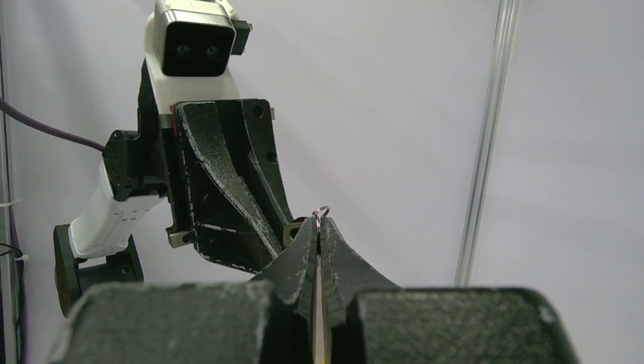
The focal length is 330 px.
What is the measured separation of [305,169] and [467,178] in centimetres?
46.9

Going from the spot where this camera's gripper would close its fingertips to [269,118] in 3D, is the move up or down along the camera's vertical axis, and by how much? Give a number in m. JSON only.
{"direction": "up", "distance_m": 0.063}

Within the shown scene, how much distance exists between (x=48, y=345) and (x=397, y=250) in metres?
0.737

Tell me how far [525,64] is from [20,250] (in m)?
1.101

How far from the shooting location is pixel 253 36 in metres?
0.608

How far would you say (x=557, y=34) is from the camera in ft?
2.370

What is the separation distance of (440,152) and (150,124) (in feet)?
2.322

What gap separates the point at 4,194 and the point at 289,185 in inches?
18.22

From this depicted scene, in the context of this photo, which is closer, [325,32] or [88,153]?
[88,153]

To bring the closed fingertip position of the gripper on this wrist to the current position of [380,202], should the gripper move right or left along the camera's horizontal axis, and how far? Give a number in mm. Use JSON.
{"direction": "right", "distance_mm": 139}

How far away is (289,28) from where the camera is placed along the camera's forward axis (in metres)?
0.632

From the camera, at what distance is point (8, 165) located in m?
0.508

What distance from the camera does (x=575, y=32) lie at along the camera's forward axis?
0.690m

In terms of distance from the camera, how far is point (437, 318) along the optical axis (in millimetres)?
31

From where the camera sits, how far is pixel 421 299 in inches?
1.27

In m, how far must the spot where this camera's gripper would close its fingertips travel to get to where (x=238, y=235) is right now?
0.065

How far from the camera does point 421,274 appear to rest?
88.2cm

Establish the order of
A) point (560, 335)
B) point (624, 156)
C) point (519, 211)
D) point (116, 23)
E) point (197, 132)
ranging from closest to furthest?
point (560, 335) → point (197, 132) → point (116, 23) → point (624, 156) → point (519, 211)

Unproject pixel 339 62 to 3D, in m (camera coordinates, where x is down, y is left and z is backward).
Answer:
(-0.256, -0.034, -0.685)

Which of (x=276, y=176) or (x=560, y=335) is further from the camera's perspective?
(x=276, y=176)

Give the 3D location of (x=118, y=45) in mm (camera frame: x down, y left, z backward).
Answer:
(-228, 335, -531)

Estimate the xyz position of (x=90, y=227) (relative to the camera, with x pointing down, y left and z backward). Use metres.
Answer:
(0.052, 0.284, -0.398)

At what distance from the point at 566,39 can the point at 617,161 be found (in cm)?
28.9

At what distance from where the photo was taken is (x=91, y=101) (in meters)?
0.530

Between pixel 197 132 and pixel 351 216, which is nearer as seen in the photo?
pixel 197 132

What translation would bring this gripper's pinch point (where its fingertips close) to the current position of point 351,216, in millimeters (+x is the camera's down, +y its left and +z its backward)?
(56, -68, -614)

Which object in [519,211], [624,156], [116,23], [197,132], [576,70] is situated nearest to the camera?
[197,132]
